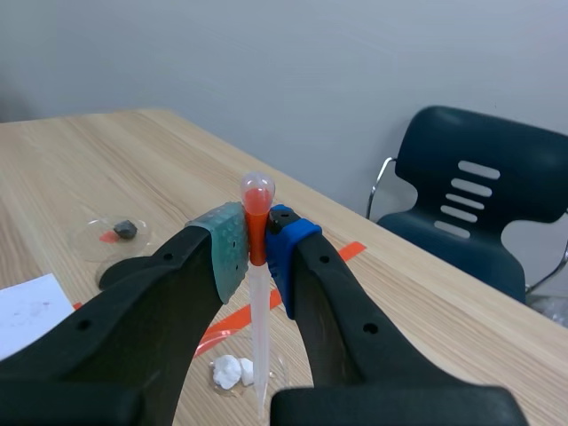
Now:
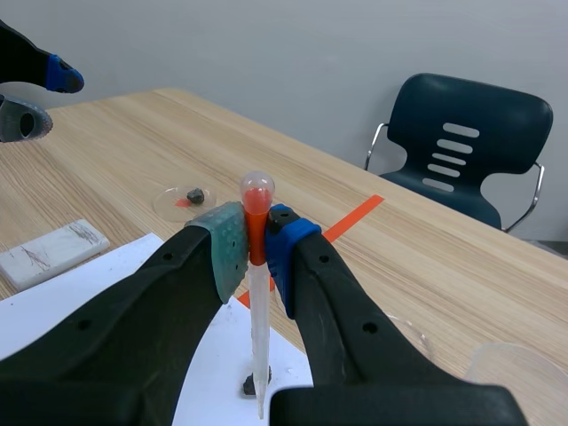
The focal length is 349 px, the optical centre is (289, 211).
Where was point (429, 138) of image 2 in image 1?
[442, 177]
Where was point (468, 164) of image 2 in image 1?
[486, 208]
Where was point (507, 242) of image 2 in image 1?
[524, 318]
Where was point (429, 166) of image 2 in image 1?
[442, 208]
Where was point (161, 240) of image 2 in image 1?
[59, 284]
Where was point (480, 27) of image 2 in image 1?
[502, 58]
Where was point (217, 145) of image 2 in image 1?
[182, 170]
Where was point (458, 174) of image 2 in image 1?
[475, 219]
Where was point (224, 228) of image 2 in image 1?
on the gripper
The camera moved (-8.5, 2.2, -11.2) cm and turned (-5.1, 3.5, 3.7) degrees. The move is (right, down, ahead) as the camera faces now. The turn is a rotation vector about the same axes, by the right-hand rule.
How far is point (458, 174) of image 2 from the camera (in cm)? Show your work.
In image 1: (475, 219)
Lens distortion: small
With the camera's turn undone = (475, 219) rotated by (5.1, -3.5, -3.7) degrees = (448, 177)
Parallax in x = 448 - 458 = -10 px
Pixels from centre = 448 - 289 = 159 px
Depth = (focal length · move right - pixels from centre · move ahead) / parallax = (349 · (-8.5) - 159 · (-11.2)) / (-10) = (-2966.5 - (-1780.8)) / (-10) = -1185.7 / (-10) = 118.6 cm
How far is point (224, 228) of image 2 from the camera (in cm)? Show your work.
In image 1: it moves with the camera, so can't triangulate
Depth by eye ≈ 10.5 cm
